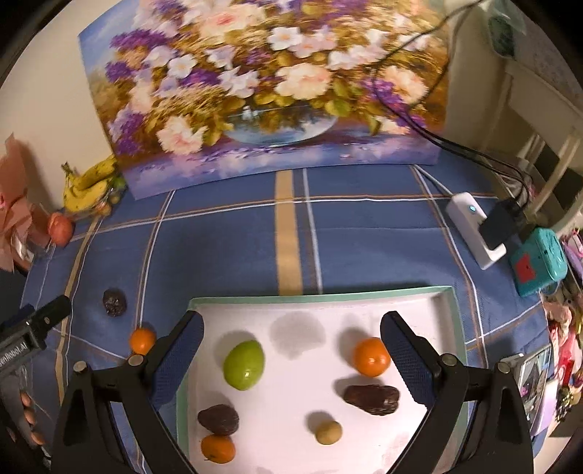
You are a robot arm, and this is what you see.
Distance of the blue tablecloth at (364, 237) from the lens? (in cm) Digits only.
26.9
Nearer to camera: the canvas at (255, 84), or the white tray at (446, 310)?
white tray
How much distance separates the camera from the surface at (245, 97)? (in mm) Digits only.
257
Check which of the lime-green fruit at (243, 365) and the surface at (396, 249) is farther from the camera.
surface at (396, 249)
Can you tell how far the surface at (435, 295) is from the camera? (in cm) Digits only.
21.7
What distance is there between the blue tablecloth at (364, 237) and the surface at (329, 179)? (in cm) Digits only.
11.7
